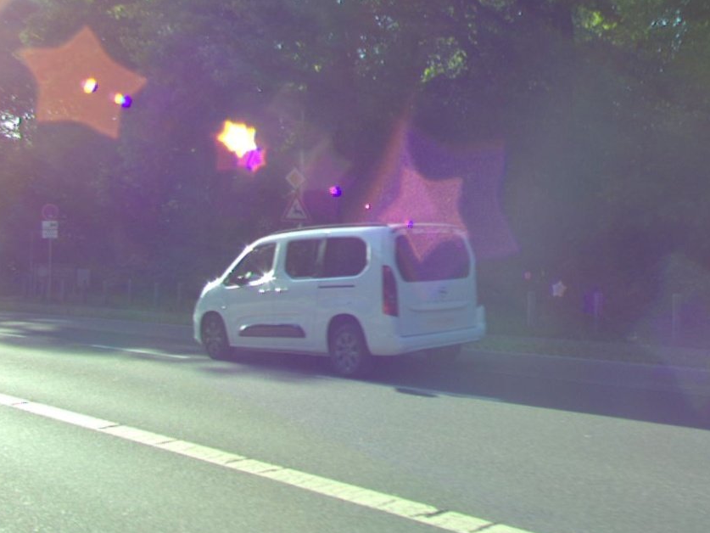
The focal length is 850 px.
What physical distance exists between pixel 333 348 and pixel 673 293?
8.79 meters

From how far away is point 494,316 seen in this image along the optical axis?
9.00 m

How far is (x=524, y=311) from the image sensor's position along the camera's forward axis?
9.24 metres

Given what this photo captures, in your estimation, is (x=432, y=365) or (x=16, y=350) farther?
(x=16, y=350)

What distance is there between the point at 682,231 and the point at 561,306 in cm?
813

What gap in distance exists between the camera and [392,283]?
962cm

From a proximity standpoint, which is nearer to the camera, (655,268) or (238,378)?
(238,378)

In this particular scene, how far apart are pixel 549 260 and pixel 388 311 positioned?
1.98m

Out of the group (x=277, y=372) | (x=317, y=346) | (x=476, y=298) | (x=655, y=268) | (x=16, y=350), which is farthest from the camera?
(x=655, y=268)

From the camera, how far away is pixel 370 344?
9997 mm

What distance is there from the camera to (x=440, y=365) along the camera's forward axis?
9103 millimetres

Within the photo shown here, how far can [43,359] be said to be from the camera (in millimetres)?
14092

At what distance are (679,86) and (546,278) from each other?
34.7 meters

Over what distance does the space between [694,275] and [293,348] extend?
28.7ft

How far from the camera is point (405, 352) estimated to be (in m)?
9.49

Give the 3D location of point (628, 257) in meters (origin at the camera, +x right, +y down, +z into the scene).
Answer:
(5.92, -0.18, 17.64)

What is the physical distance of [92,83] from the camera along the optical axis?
25.2 m

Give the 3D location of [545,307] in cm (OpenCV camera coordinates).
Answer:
(220, 46, 953)

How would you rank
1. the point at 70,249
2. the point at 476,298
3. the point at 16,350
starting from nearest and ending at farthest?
the point at 476,298
the point at 16,350
the point at 70,249

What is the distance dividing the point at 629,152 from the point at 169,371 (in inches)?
721

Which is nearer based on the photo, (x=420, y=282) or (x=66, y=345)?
(x=420, y=282)

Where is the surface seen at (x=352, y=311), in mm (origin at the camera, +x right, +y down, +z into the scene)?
(7, 522, 10124)

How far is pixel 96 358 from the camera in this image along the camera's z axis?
45.0 ft
